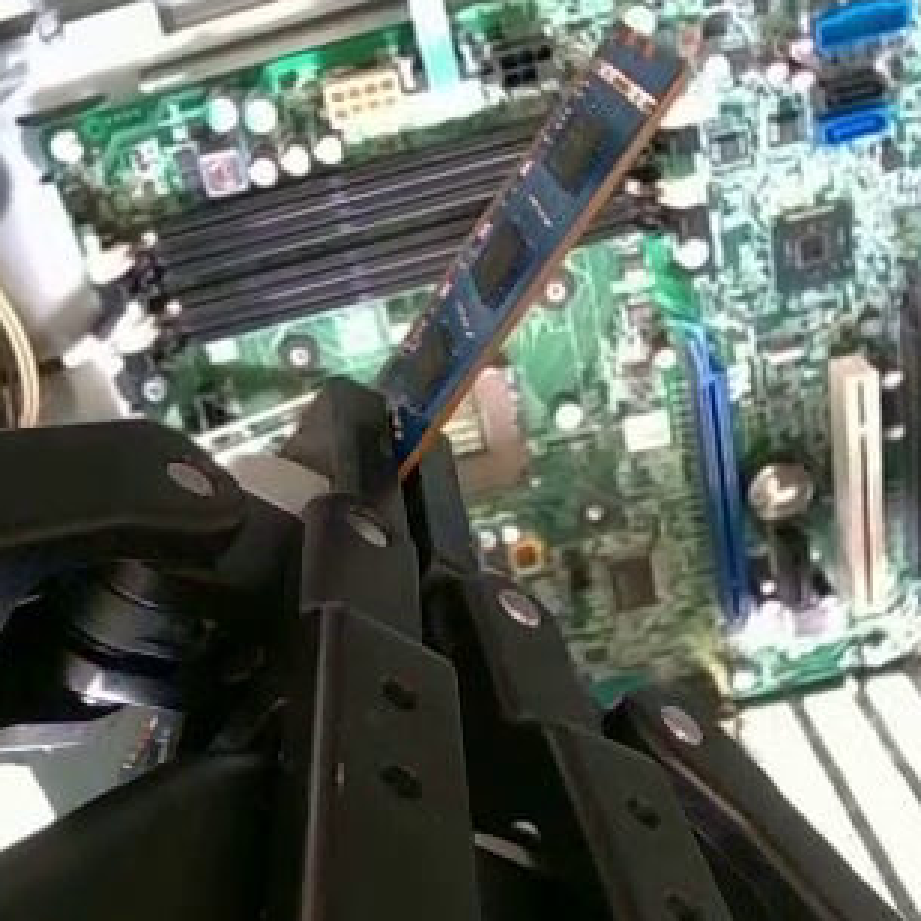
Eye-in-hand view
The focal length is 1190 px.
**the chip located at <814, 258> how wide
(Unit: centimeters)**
2.2cm

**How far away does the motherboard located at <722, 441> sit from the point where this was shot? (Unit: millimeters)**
349mm

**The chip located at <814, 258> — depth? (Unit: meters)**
0.329m

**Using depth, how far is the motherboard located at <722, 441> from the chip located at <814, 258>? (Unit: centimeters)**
5.7cm

